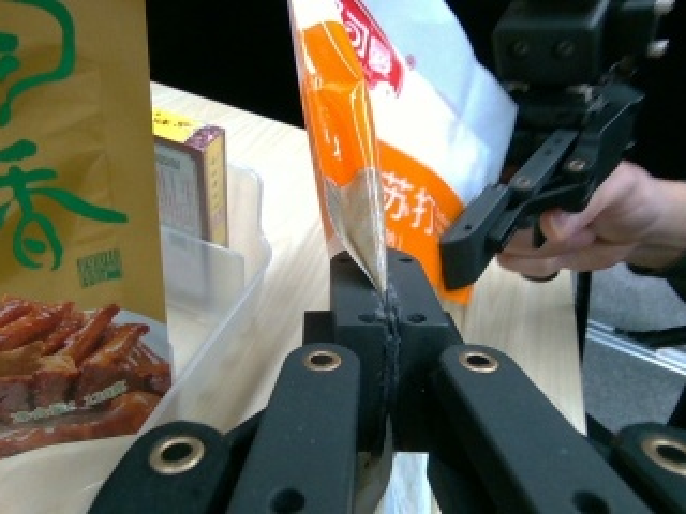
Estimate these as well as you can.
> camera to the spot at pixel (x=588, y=258) distance pls
(in inches)
10.6
> farther from camera: the spot at pixel (x=380, y=110) or the spot at pixel (x=661, y=313)?
spot at pixel (x=661, y=313)
> Give the depth of the spot at pixel (x=562, y=253) relative to the camera. (in inches)
10.1
> What's the straight distance from the spot at pixel (x=588, y=258) over to the spot at pixel (x=427, y=386) (inches)?
8.9
> How much distance separates the camera from the spot at pixel (x=391, y=378) (inches)?
3.2
